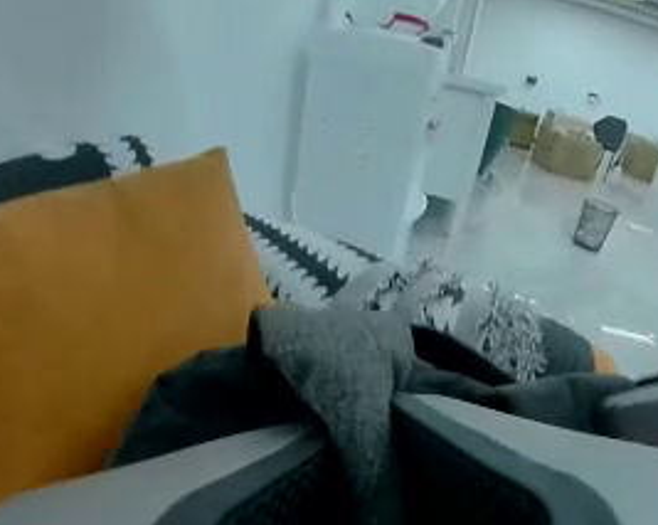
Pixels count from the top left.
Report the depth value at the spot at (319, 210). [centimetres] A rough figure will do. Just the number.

91

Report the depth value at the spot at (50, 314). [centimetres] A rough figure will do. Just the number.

21

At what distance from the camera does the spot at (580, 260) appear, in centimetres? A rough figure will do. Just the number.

226

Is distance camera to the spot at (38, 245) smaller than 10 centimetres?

no

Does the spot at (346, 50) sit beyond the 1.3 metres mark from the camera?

no

